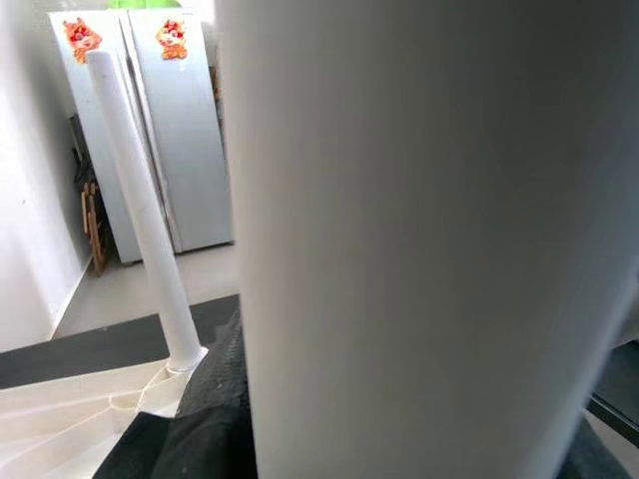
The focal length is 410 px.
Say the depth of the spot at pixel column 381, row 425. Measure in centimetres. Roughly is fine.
6 cm
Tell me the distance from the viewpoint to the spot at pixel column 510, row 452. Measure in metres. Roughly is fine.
0.07 m
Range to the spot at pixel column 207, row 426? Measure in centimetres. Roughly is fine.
7 cm
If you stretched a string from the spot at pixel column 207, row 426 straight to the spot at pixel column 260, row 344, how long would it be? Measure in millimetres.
18 mm
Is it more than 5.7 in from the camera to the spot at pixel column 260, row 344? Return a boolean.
false
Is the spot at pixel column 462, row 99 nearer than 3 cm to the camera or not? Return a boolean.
false
